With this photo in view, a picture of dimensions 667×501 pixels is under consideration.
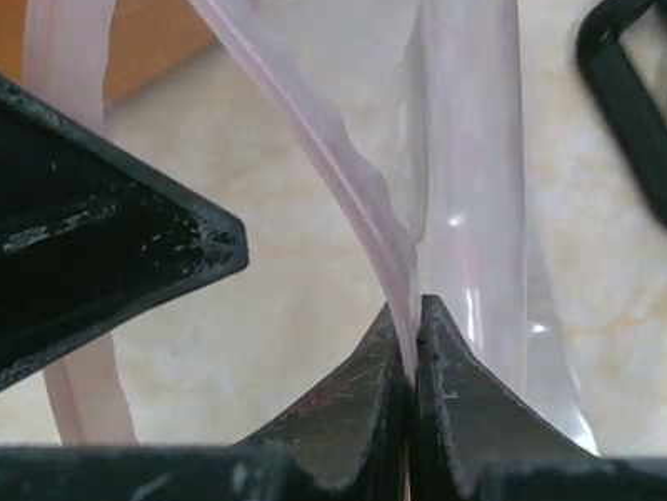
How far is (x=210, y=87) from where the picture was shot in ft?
1.33

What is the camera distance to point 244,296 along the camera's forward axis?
0.36 meters

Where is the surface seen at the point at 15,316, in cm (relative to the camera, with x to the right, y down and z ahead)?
(-5.8, 1.2, 14.2)

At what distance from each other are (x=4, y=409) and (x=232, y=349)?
0.356 feet

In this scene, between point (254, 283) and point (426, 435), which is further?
point (254, 283)

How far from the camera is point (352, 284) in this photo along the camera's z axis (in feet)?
1.18

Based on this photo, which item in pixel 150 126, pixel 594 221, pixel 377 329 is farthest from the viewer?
pixel 150 126

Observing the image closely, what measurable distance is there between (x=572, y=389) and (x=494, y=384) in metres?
0.25

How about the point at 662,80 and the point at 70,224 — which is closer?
the point at 70,224

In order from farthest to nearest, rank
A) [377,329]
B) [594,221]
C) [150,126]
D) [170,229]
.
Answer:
[150,126] → [594,221] → [170,229] → [377,329]

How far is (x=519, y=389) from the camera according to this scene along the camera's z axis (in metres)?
0.33

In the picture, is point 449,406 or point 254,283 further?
point 254,283

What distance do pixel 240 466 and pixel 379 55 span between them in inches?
8.31

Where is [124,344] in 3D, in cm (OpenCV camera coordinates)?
(-9.8, 4.5, 36.5)

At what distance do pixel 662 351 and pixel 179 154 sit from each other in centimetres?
26.5

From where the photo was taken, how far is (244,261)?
0.567ft

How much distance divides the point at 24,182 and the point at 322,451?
0.289 feet

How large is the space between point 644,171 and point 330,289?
166mm

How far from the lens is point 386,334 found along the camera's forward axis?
12.1 cm

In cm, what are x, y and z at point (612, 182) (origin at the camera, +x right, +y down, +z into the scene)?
(14.4, -3.4, 35.4)

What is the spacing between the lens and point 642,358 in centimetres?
32.6

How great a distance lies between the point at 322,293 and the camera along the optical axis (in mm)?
359

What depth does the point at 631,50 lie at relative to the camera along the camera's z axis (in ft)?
1.22
